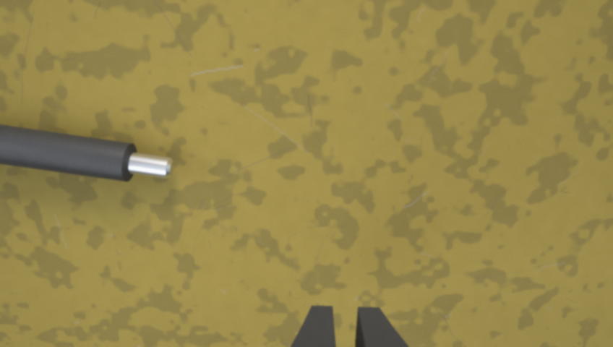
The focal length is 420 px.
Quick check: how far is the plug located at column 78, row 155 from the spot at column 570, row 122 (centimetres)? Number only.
12.6
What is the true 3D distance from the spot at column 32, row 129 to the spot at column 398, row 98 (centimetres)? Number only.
9.4
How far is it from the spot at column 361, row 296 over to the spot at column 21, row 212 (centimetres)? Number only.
10.3
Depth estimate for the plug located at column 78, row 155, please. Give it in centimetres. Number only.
10.5
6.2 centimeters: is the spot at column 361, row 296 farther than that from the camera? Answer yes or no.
Yes
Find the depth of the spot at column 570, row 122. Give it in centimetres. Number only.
11.1
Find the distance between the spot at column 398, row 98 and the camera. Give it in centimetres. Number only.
10.9
